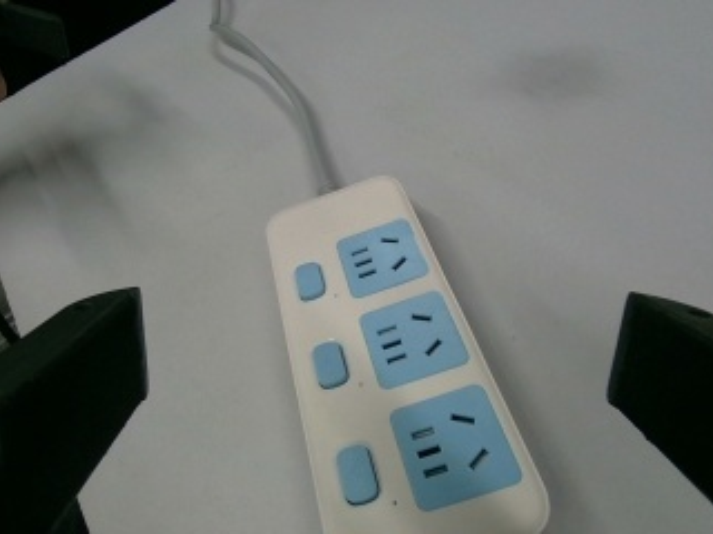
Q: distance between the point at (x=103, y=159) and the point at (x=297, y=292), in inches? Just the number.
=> 9.7
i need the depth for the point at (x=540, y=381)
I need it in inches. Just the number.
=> 7.7
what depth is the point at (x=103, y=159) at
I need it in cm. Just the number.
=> 36.4
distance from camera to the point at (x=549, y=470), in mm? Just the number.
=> 178
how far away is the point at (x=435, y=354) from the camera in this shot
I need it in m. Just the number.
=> 0.180
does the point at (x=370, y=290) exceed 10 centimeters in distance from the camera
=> Yes.
